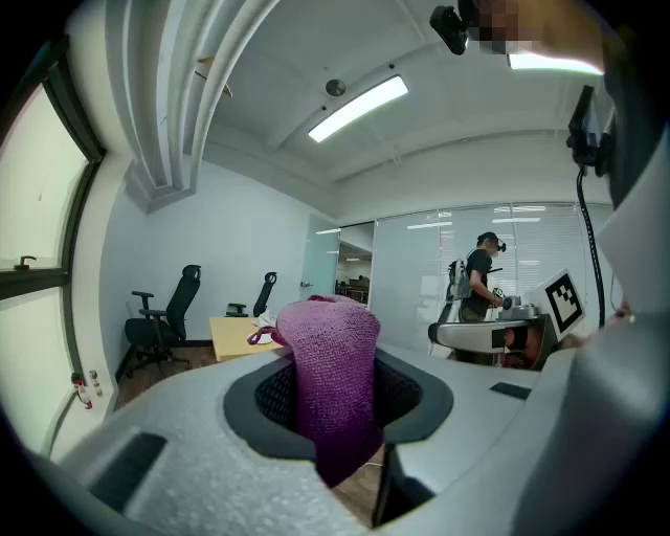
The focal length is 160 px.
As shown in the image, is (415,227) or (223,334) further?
(415,227)

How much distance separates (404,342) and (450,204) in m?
2.290

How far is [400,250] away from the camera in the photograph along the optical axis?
2.526m

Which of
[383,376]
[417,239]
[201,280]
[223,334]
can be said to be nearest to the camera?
[383,376]

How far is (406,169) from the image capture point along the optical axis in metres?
2.537

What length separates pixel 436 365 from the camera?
2.53 inches

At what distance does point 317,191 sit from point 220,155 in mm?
1911

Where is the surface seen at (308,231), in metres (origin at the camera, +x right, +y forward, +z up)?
(-0.498, 2.929, 0.634)

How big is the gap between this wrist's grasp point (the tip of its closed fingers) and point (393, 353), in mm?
37

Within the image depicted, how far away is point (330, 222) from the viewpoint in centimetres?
332.3

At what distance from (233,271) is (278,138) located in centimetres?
222.4

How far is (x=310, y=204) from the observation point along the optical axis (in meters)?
2.977

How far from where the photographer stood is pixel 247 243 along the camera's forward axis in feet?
7.010

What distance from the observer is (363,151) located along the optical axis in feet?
8.414

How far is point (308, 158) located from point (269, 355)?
3563 millimetres

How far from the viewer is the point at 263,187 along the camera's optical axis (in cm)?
228.9

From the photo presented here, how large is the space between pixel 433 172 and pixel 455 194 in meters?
0.572

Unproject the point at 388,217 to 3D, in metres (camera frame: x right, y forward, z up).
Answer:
(0.983, 2.720, 0.874)

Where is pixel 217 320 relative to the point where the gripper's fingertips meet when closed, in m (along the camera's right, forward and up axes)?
(-0.871, 0.863, -0.356)

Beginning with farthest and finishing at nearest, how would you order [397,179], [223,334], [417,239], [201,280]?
[397,179] → [417,239] → [201,280] → [223,334]

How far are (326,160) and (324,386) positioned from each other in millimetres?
3569

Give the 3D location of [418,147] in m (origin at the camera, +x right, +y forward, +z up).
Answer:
(1.391, 2.091, 1.973)

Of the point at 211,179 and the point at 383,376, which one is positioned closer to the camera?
the point at 383,376

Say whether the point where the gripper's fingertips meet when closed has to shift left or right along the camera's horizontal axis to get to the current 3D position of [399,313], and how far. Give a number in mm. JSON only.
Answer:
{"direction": "right", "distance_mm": 1040}

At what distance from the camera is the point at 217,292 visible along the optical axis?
6.003 feet

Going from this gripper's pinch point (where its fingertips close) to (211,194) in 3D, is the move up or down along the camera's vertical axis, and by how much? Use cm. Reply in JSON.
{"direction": "up", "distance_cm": 103.1}
